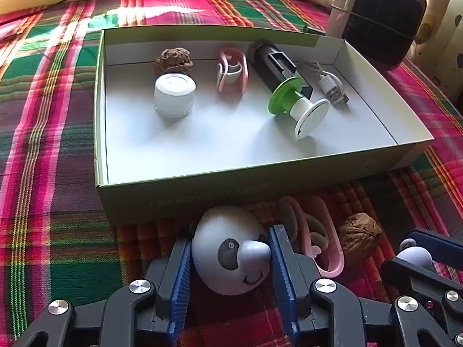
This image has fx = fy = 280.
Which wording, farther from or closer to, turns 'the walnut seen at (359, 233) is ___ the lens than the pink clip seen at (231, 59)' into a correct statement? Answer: Closer to.
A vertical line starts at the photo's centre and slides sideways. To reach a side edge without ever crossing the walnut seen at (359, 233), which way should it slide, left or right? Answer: Left.
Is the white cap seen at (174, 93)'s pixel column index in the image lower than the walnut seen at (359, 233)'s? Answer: Yes.
